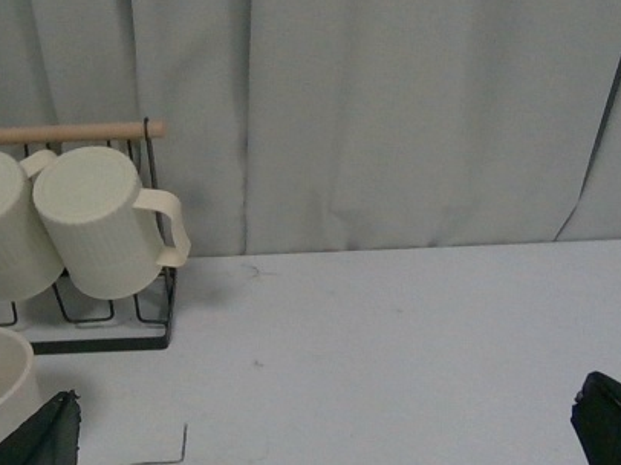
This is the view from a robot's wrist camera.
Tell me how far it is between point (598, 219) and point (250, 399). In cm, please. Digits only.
42.4
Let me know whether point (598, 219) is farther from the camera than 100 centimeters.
no
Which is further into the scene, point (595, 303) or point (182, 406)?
point (595, 303)
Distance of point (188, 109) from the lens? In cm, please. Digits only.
53.6
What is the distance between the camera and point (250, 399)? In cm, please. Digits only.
45.6
